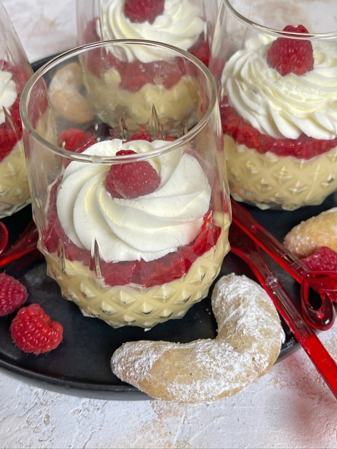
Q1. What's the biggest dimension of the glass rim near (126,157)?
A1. The longest measurement of the glass rim near (126,157) is around 7.2 centimeters.

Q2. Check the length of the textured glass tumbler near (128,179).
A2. The true length of the textured glass tumbler near (128,179), not its pixel size, is 11.2 centimeters.

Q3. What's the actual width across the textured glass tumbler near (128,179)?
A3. The breadth of the textured glass tumbler near (128,179) is about 7.6 centimeters.

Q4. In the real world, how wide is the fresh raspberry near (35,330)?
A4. A gripper closing on the fresh raspberry near (35,330) needs an opening of about 1.8 centimeters.

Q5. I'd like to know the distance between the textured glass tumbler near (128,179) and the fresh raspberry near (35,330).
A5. The 3D distance between the textured glass tumbler near (128,179) and the fresh raspberry near (35,330) comes to 7.9 centimeters.

